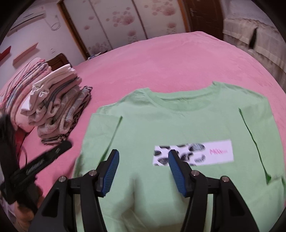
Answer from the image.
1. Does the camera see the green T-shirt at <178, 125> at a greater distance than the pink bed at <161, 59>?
No
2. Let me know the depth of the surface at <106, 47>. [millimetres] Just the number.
1630
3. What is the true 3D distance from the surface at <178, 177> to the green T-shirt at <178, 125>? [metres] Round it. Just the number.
0.13
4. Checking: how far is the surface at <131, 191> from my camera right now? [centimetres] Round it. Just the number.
15
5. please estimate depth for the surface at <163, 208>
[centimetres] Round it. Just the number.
12
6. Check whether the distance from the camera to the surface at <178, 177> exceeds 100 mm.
No
